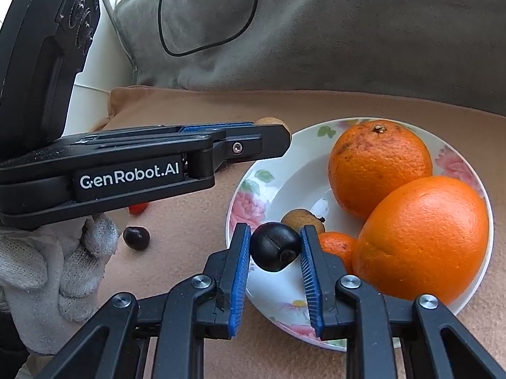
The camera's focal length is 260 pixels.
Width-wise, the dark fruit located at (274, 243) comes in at 0.022 metres.
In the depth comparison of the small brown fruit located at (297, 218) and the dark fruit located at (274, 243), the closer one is the dark fruit.
